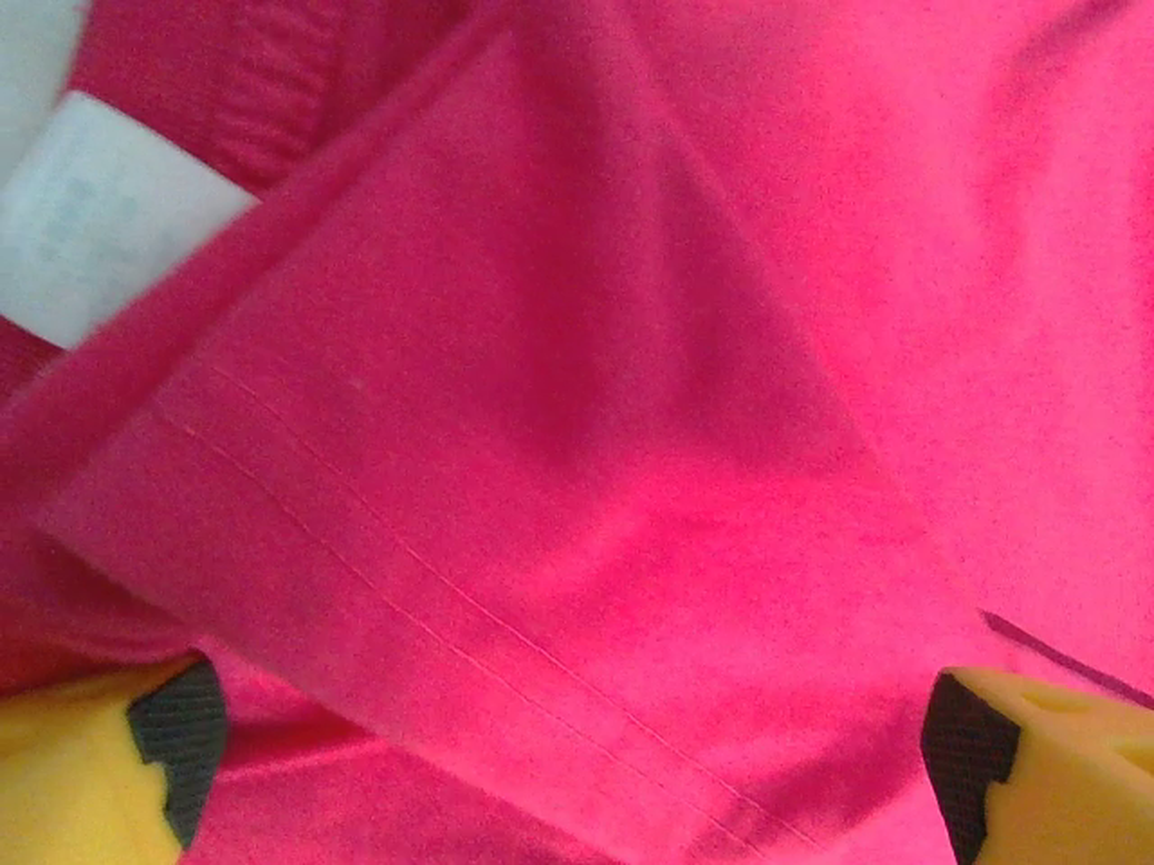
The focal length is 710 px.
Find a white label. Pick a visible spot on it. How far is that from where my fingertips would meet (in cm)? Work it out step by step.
Where the fingertips would meet: pixel (571, 697), depth: about 9.4 cm
White label: pixel (105, 206), depth: about 8.1 cm
Forward = object depth - fingertip depth = 8.1 - 9.4 = -1.3 cm
Right of the fingertips: about -5.4 cm
Down from the fingertips: about -6.1 cm
Straight-line distance = sqrt(forward^2 + right^2 + down^2) = sqrt((-1.3)^2 + (-5.4)^2 + (-6.1)^2) = 8.2 cm
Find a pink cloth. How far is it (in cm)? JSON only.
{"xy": [651, 359], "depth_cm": 11.7}
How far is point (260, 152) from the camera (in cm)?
8.9
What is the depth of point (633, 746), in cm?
13.0
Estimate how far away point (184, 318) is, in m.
0.087
